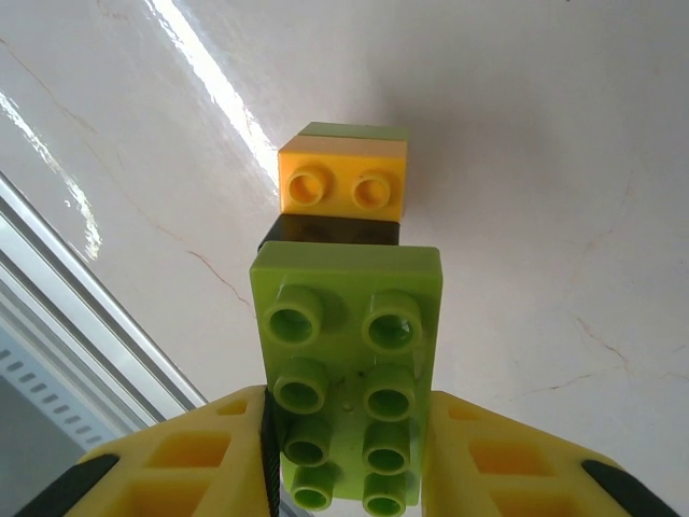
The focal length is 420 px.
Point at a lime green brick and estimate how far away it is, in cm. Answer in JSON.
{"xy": [348, 312], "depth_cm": 7.2}
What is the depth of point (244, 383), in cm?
25.7
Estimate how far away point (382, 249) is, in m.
0.074
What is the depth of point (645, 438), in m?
0.224
